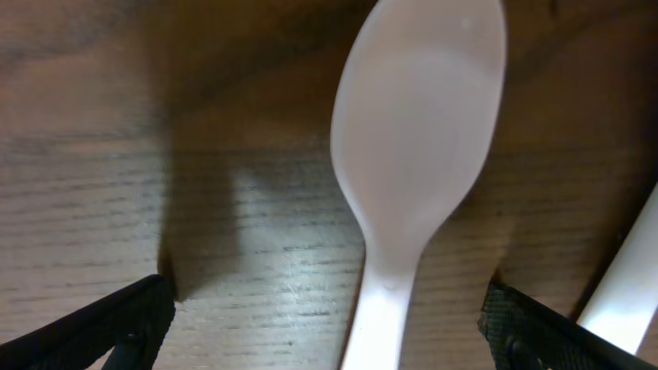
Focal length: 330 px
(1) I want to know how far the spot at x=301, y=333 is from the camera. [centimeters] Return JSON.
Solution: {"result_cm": 10.4}
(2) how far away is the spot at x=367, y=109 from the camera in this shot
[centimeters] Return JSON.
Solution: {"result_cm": 6.9}
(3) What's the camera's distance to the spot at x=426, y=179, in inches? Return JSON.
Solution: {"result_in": 2.9}
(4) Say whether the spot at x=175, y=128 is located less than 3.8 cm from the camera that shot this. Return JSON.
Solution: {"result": false}
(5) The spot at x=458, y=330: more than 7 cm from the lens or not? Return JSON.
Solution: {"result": true}
